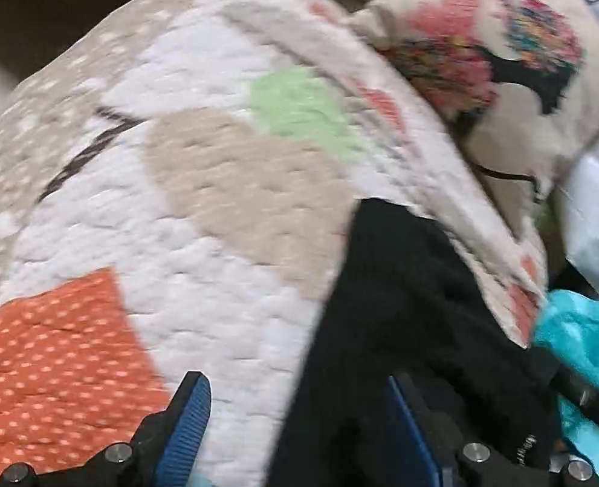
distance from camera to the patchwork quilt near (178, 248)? Approx. 0.15 metres.
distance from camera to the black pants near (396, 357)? Approx. 0.19 metres.
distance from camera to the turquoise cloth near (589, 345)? Approx. 0.38 metres.
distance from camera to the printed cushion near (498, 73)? Approx. 0.36 metres.
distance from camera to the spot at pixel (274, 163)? Approx. 0.20 metres.
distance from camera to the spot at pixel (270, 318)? Approx. 0.16 metres.
